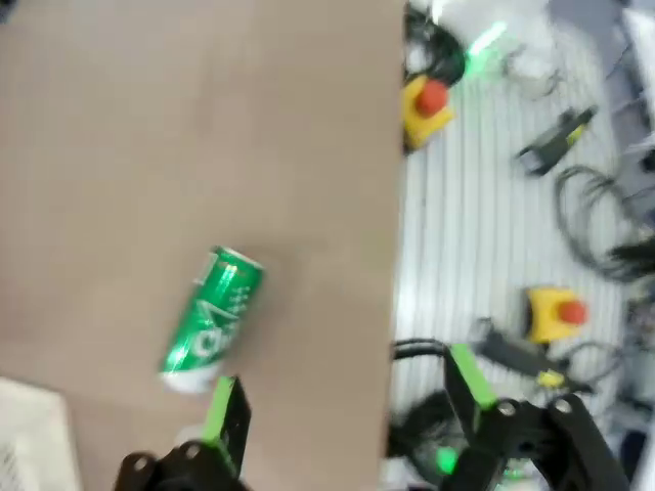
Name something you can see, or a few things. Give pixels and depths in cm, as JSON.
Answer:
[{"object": "can", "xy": [213, 319], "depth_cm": 29.8}]

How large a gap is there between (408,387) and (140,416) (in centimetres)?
34.9

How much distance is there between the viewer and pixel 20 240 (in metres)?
0.33

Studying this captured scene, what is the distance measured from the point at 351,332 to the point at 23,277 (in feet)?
1.25

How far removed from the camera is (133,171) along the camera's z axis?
1.145 ft

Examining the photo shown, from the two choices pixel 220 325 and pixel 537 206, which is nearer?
pixel 220 325

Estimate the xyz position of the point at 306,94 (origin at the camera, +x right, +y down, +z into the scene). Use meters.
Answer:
(-0.023, -0.171, 0.379)

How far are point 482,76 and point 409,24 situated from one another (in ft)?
0.50

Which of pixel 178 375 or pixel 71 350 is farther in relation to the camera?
pixel 71 350

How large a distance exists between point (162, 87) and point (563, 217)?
62.6 cm

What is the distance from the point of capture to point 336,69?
386mm

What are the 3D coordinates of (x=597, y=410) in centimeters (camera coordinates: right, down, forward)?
(49.2, 29.0, 50.3)

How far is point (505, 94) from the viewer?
0.55 metres

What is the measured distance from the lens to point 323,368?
35.7cm

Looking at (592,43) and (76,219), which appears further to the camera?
(592,43)

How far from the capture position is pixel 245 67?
0.37 meters

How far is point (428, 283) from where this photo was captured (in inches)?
19.81

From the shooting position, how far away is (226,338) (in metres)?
0.31
